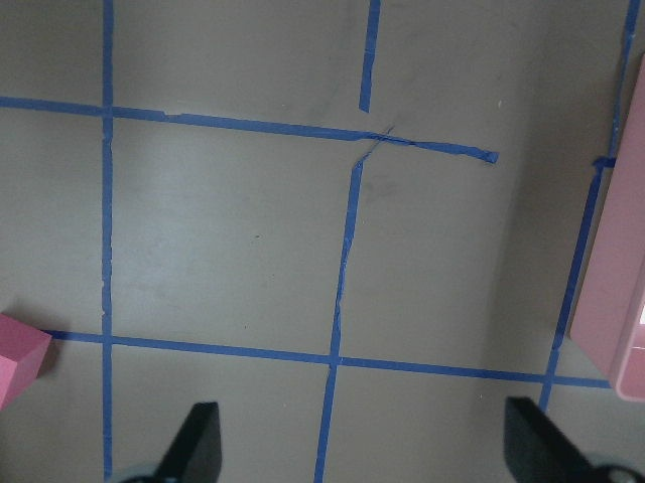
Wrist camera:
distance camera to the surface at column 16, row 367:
45.1 cm.
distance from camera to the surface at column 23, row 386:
48.6 cm.
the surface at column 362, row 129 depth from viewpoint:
45.3 cm.
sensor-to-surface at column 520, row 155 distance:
45.9 cm.
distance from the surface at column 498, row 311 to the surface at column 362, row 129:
24.1 cm.
